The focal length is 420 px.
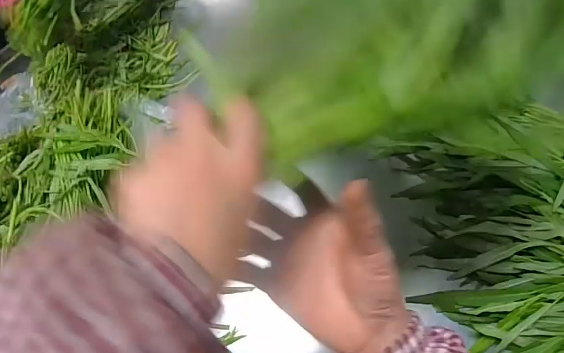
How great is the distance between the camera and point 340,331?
252mm

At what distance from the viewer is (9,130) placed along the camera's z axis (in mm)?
881

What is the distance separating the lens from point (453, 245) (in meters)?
0.533

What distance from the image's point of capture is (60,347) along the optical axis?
138 millimetres

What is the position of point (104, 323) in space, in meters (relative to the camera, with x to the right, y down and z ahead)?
(-0.067, 0.052, 0.140)

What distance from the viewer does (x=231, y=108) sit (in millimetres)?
218

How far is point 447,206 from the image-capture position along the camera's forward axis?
0.564 meters

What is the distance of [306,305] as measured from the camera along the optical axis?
10.30 inches

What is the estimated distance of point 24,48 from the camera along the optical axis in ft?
2.146

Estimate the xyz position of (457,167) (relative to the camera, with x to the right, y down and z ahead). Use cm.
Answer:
(25.8, -2.2, 58.3)

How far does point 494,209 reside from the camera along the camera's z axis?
505mm
